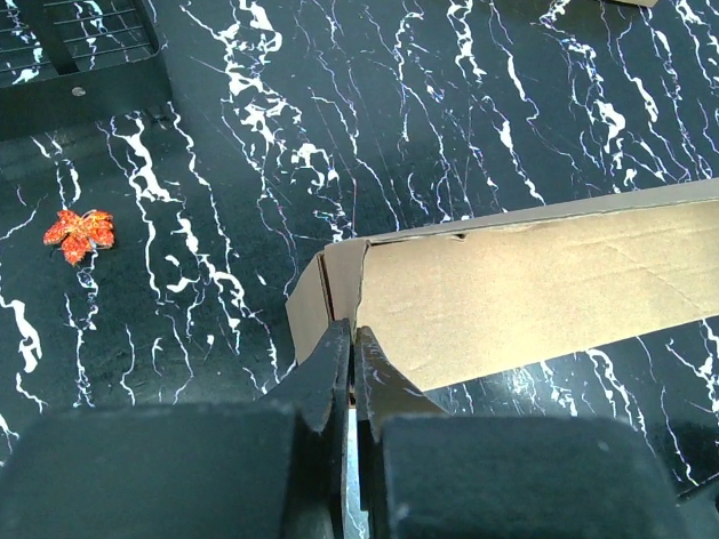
Comparing pixel (103, 244) and pixel (360, 149), the smaller distance from the camera belongs to pixel (103, 244).
Seen from the camera, of pixel (439, 32) and pixel (7, 289) the further one is pixel (439, 32).
In camera coordinates, pixel (208, 150) has a depth of 36.6 centimetres.
The photo places pixel (202, 94) at a depth of 37.5 centimetres.
Going straight from pixel (208, 150) to pixel (202, 94) covers 5.1 centimetres.
Along the camera's viewing axis, pixel (702, 344) is 41.7 centimetres out.
